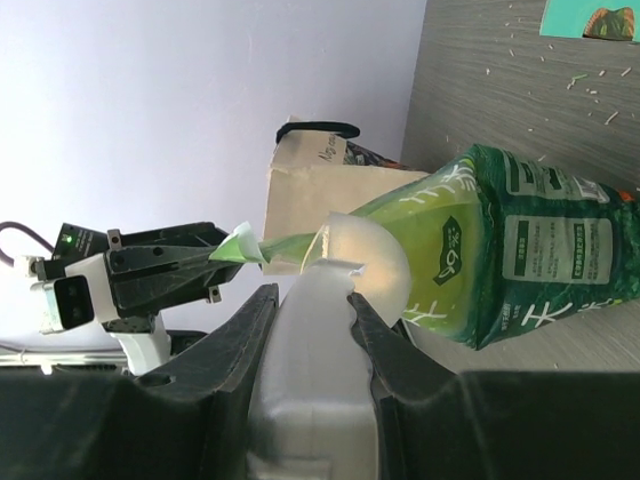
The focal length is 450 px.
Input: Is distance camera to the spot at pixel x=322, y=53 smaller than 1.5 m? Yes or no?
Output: Yes.
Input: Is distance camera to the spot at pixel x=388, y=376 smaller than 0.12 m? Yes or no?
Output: Yes.
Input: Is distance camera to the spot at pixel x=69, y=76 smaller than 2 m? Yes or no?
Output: Yes.
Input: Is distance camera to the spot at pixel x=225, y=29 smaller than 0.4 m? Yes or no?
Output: No.
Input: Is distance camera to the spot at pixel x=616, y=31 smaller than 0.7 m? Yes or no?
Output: Yes.
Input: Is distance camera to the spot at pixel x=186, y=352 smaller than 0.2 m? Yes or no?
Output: Yes.
